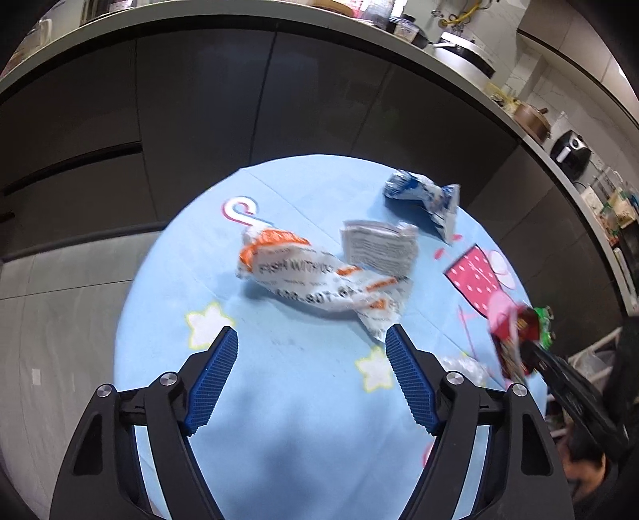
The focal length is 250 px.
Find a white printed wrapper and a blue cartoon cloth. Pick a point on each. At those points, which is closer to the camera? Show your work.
White printed wrapper: at (302, 273), depth ≈ 18.0 cm
Blue cartoon cloth: at (311, 432), depth ≈ 14.6 cm
Comparison: 14.6 < 18.0
Closer to the camera: blue cartoon cloth
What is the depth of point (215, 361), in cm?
8.5
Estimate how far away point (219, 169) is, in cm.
68.2
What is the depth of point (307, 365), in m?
0.173
